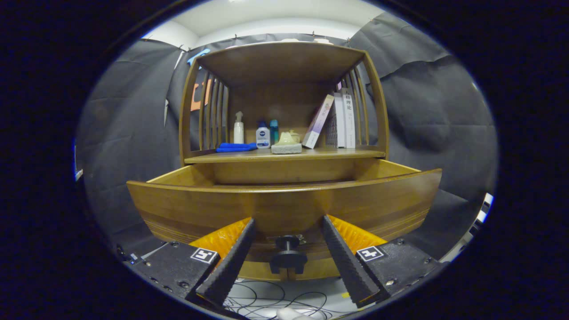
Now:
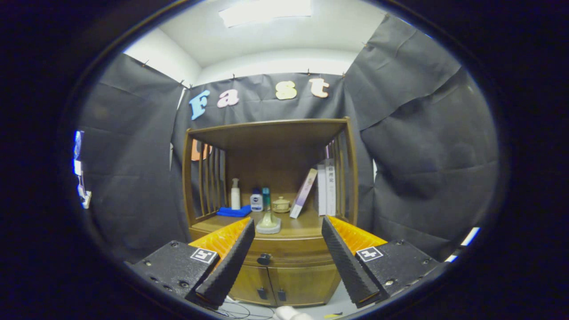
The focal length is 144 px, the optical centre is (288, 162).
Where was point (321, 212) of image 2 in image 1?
[339, 143]
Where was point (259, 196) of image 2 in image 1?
[267, 130]
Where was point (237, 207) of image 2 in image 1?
[240, 141]
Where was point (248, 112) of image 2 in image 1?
hidden
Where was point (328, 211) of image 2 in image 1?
[347, 142]
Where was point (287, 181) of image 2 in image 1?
[298, 115]
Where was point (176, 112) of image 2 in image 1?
[173, 71]
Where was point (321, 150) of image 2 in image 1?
[334, 86]
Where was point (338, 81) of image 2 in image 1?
[343, 43]
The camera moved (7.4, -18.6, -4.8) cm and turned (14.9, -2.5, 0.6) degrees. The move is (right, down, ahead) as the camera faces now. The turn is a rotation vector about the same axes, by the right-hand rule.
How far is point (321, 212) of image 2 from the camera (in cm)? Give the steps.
Same point in image 1: (339, 143)
Lens distortion: too large to triangulate
Depth by eye: about 52.9 cm
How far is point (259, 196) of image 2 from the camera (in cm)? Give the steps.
Same point in image 1: (267, 130)
Lens distortion: too large to triangulate
Depth by eye: about 67.1 cm
